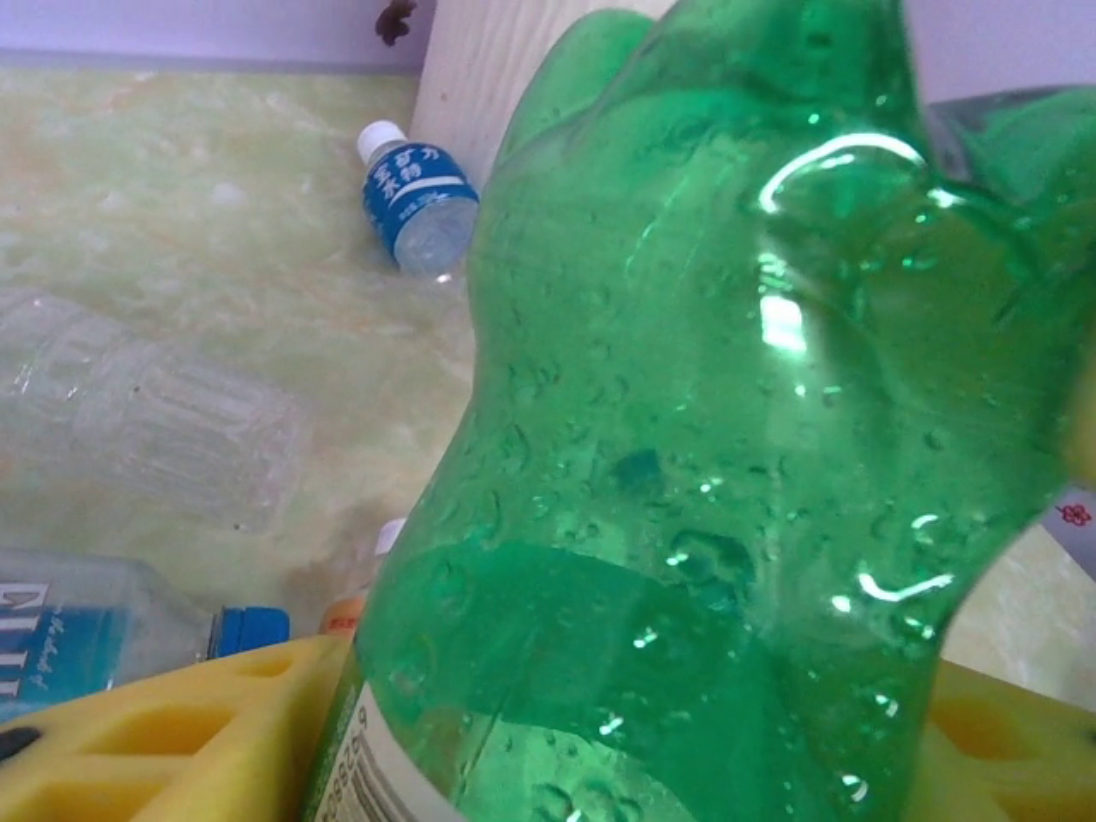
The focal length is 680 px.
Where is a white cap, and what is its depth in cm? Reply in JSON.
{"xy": [382, 132], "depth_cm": 40.9}
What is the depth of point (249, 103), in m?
0.445
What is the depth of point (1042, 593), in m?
0.489
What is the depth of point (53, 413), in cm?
23.4
